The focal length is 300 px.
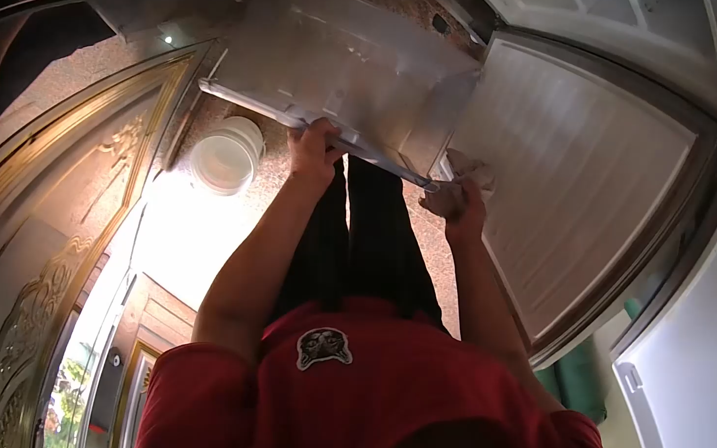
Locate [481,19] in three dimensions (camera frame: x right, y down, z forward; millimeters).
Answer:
(369, -623, 708)

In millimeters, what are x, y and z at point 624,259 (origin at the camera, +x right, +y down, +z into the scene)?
(358, 50, 289)

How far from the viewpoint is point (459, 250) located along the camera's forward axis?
485mm

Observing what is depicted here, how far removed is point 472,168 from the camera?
528 mm

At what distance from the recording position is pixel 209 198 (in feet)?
3.876

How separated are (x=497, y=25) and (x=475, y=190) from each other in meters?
0.601

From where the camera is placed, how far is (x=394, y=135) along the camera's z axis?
0.655 metres

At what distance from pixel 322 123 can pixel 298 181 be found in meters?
0.093

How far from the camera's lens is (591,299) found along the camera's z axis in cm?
33.1

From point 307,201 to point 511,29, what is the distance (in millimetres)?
777

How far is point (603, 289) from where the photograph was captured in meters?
0.315

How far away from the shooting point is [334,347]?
0.194 metres

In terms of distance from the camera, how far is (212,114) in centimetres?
92.0

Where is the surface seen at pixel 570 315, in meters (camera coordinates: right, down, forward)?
(0.318, 0.140, 0.358)

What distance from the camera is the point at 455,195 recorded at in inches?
19.62
